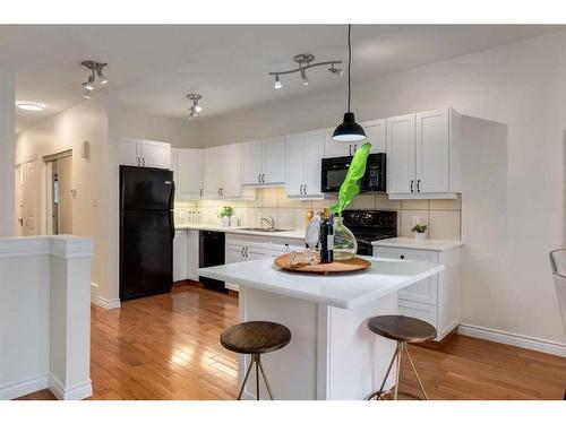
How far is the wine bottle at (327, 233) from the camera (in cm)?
208.8
